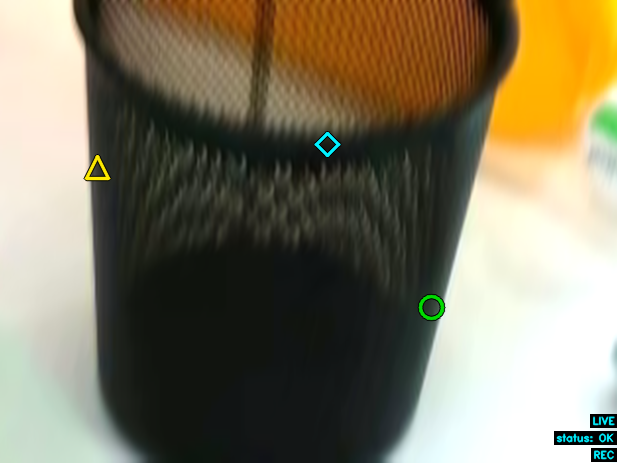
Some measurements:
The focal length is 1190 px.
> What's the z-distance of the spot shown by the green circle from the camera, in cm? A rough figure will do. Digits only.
25
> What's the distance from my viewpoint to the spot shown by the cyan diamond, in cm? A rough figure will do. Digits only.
20
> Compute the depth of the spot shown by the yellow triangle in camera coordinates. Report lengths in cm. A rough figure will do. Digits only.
23
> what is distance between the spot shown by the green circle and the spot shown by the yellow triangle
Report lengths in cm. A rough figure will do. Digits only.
8
